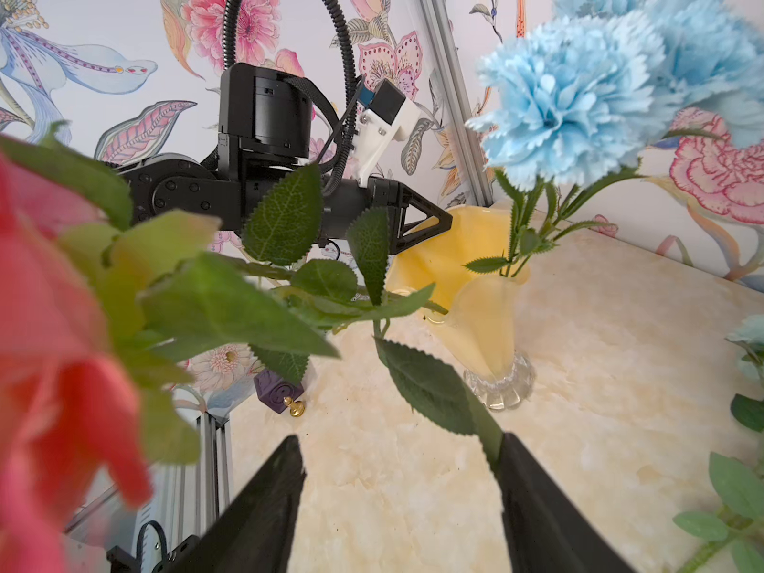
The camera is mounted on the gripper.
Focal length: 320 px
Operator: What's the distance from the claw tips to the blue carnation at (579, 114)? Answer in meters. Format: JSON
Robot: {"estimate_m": 0.129}
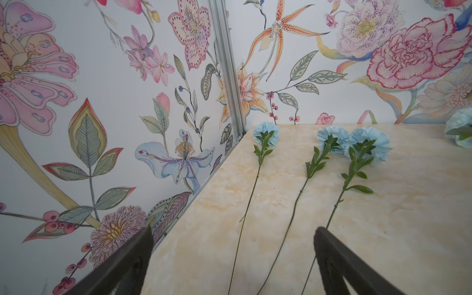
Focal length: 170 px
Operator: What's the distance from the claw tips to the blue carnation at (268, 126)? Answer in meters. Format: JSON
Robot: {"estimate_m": 0.371}
